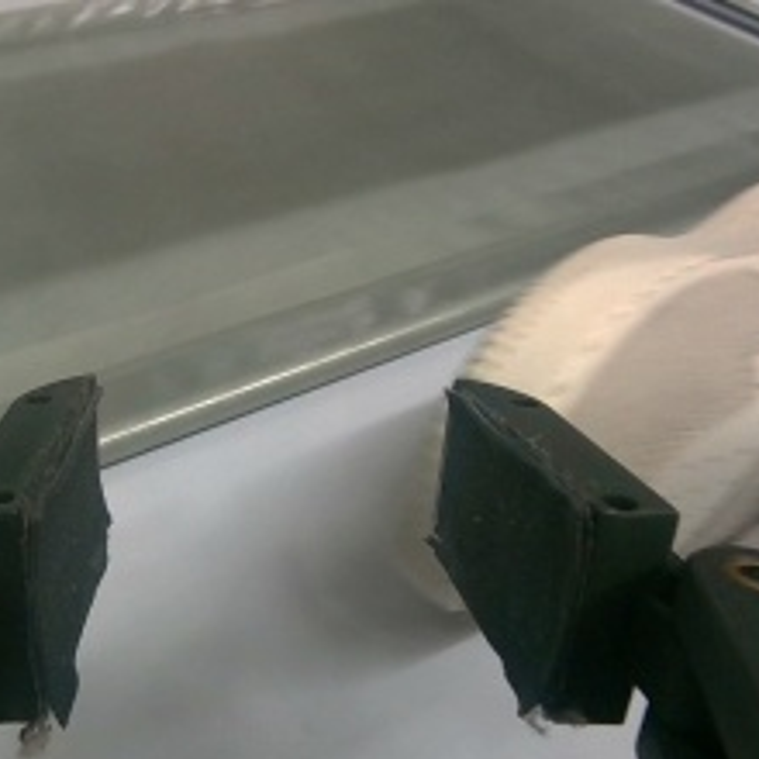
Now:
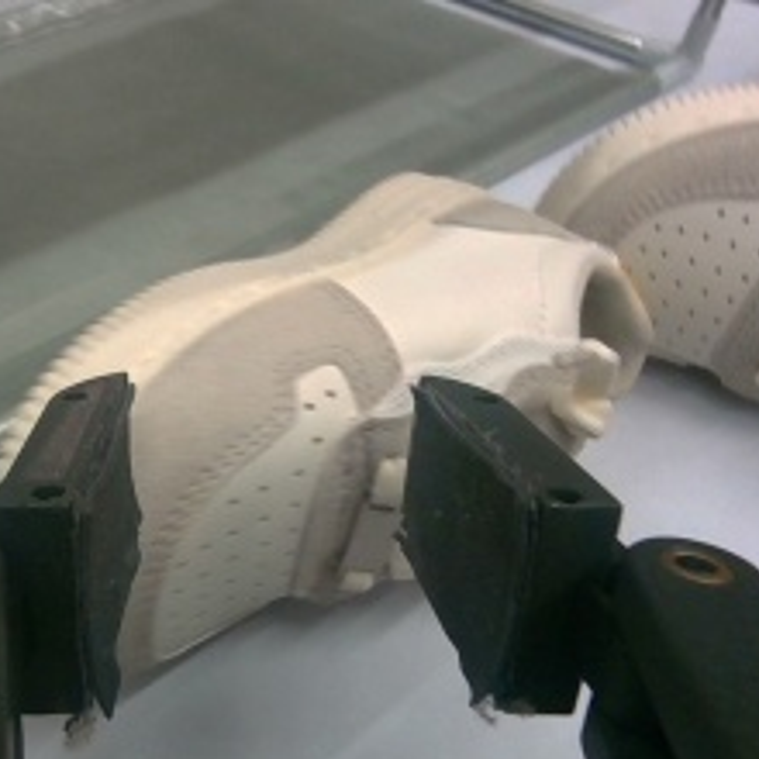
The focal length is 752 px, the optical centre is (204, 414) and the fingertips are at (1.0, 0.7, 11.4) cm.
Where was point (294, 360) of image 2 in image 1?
[757, 338]
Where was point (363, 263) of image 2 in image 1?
out of view
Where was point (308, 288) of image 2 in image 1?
[743, 272]
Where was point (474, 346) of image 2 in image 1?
out of view
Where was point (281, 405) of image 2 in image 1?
[747, 379]
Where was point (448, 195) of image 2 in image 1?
out of view
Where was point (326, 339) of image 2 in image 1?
out of view
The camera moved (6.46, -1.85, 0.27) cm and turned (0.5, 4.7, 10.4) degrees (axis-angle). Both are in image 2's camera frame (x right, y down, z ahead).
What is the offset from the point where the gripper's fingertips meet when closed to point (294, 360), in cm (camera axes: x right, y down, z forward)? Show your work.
In image 1: (757, 338)
Lens distortion: small
Without the rotation = (757, 338) rotated by (-0.5, -4.7, -10.4) degrees = (646, 261)
Disparity in x = 646 - 294 = 352 px
Pixels from centre = 646 - 204 = 442 px
Depth = (focal length * move right - pixels from centre * move ahead) / disparity = (752 * 6.46 - 442 * 0.27) / 352 = (4857.92 - 119.34) / 352 = 4738.58 / 352 = 13.5 cm
Right of the camera = (x - centre x) * depth / focal length = (294 - 204) * 13.5 / 752 = 1.6 cm
Down from the camera = (y - centre y) * depth / focal length = (360 - 414) * 13.5 / 752 = -1.0 cm
From the fingertips = (right, down, depth) - fingertips = (1.6, -1.0, 13.5) - (1.0, 0.7, 11.4) = (0.6, -1.7, 2.1) cm
Between the fingers? no
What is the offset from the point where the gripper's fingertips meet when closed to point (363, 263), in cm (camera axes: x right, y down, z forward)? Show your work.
In image 1: out of view, so can't triangulate
Depth by eye ~ 15.7 cm
Right of the camera = (x - centre x) * depth / focal length = (363 - 204) * 15.7 / 752 = 3.3 cm
Down from the camera = (y - centre y) * depth / focal length = (263 - 414) * 15.7 / 752 = -3.2 cm
From the fingertips = (right, down, depth) - fingertips = (3.3, -3.2, 15.7) - (1.0, 0.7, 11.4) = (2.3, -3.9, 4.3) cm
Between the fingers? no
